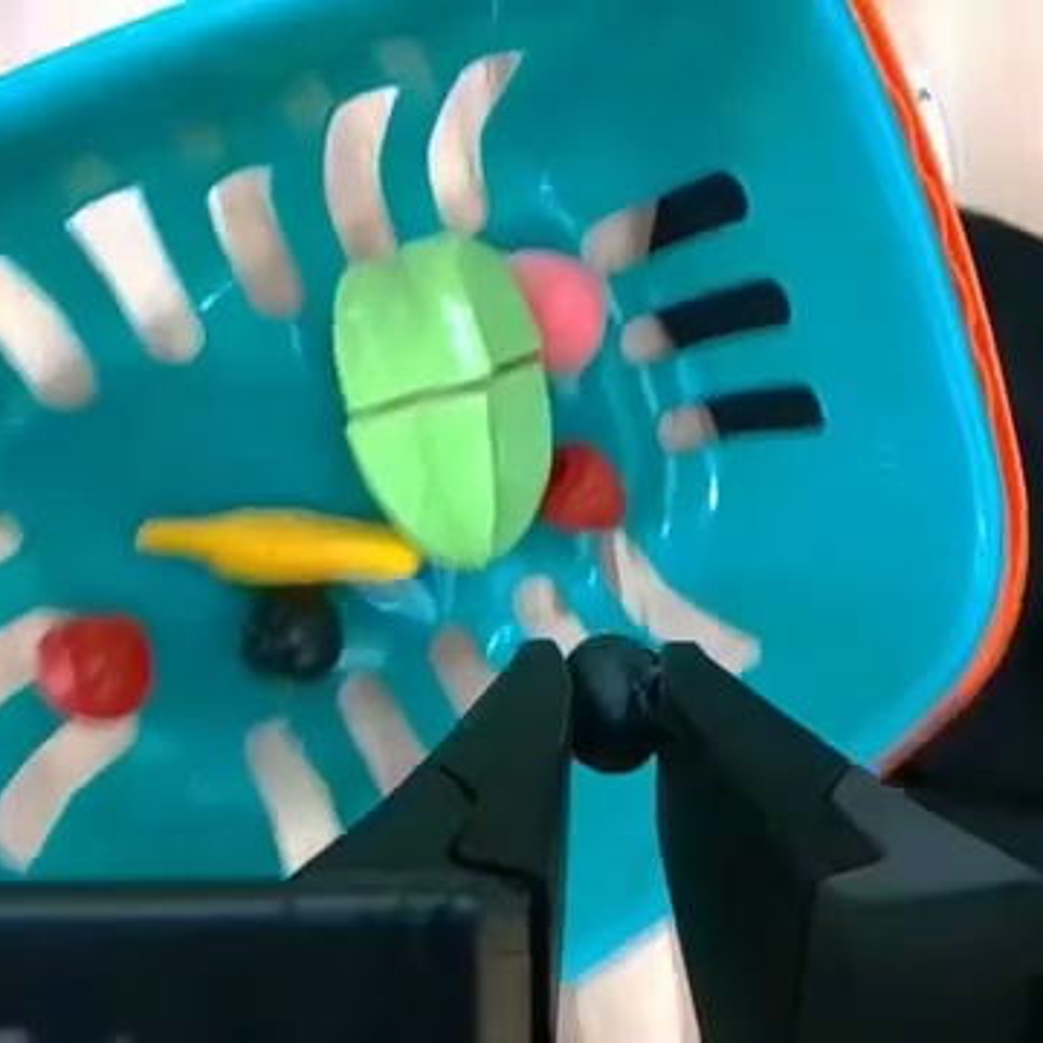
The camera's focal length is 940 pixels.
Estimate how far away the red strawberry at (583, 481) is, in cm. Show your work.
True span ≈ 2.3 cm
Edges: (583, 444), (583, 531)
Apparent span = 531 - 444 = 87 px
Depth = focal length · true span / apparent span = 940 · 2.3 / 87 = 24.9 cm
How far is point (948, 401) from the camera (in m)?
0.187
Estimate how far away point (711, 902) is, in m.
0.082
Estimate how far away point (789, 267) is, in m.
0.215
